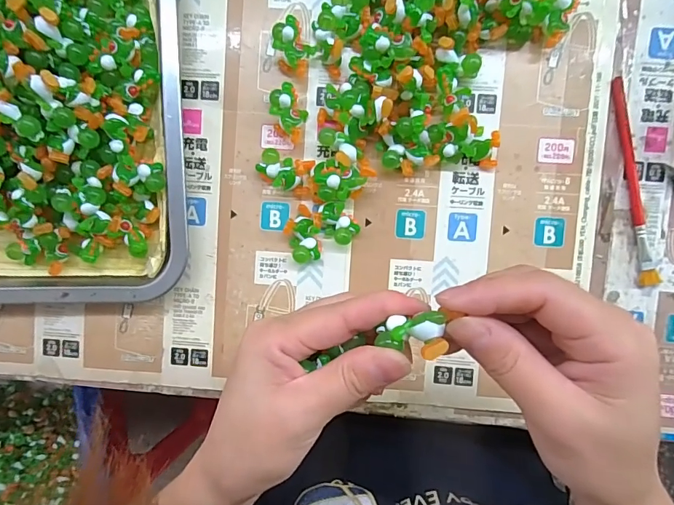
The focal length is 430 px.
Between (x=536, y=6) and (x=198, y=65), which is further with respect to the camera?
(x=198, y=65)

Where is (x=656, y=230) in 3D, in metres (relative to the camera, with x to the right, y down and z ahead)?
(0.219, -0.015, 0.302)

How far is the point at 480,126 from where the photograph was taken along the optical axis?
0.981 feet

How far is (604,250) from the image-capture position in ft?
0.995

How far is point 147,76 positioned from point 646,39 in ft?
1.087

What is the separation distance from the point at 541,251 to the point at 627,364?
162 millimetres

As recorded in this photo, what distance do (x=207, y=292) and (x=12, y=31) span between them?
0.639 ft

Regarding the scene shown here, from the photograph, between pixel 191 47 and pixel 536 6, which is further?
pixel 191 47

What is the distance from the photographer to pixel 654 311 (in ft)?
0.999

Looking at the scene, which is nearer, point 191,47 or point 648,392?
point 648,392

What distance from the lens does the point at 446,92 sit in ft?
0.930

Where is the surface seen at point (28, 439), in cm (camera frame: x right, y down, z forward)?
(-39.5, 24.0, 52.8)

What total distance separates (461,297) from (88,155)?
0.254 meters

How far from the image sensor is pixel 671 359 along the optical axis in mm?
306

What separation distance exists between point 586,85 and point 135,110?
0.996 ft

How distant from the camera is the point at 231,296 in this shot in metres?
0.306

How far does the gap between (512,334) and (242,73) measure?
248 mm

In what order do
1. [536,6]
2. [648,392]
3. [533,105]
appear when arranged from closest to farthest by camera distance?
[648,392], [536,6], [533,105]

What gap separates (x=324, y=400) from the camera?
17.1cm

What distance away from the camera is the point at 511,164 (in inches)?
11.89

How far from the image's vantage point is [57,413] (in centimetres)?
54.0

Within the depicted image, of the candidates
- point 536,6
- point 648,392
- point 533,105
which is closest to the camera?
point 648,392

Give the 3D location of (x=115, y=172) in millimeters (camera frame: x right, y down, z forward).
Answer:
(-143, -52, 276)
